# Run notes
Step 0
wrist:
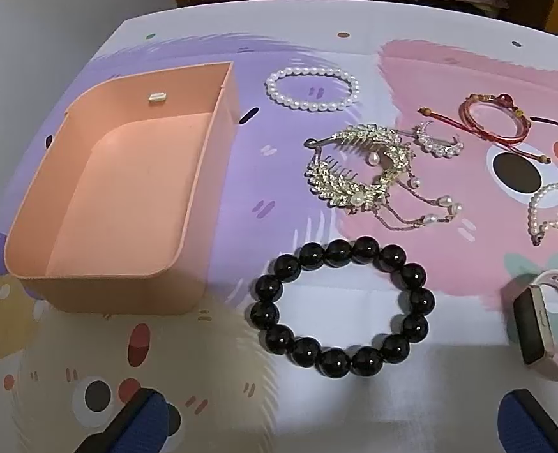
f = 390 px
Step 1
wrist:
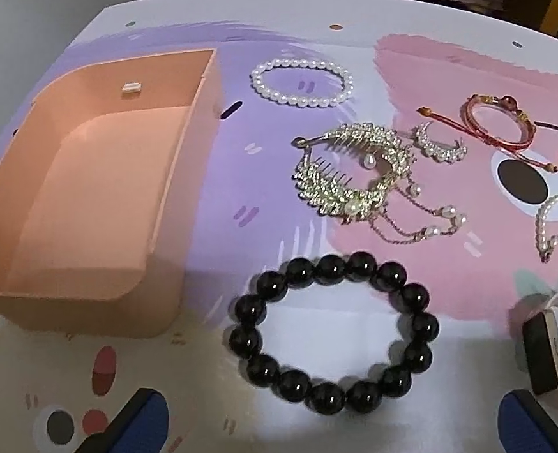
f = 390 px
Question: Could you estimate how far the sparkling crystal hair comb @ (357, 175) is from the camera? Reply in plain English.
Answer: The camera depth at the sparkling crystal hair comb @ (357, 175) is 0.24 meters.

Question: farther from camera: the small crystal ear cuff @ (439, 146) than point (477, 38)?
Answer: No.

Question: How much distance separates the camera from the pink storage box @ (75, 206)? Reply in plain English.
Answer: The camera sees the pink storage box @ (75, 206) at a depth of 0.23 meters.

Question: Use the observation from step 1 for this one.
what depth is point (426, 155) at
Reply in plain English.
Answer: Relative to the camera, point (426, 155) sits at a depth of 0.25 meters.

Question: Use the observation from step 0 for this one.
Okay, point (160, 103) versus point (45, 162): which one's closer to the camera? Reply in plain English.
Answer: Of point (160, 103) and point (45, 162), the shallower in depth is point (45, 162).

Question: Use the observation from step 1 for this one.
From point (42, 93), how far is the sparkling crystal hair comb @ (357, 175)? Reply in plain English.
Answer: In the real scene, point (42, 93) and the sparkling crystal hair comb @ (357, 175) are separated by 0.23 meters, point to point.

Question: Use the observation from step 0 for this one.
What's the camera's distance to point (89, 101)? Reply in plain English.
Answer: The distance from the camera to point (89, 101) is 0.29 meters.

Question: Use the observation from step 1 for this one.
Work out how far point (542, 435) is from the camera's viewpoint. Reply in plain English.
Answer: The distance from the camera to point (542, 435) is 0.07 meters.

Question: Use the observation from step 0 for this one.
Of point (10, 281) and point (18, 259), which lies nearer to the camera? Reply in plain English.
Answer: Comparing point (10, 281) with point (18, 259), the nearer to the camera is point (18, 259).

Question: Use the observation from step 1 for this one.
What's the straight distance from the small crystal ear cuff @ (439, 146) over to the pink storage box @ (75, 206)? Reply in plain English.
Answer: From the small crystal ear cuff @ (439, 146) to the pink storage box @ (75, 206) it is 0.25 meters.

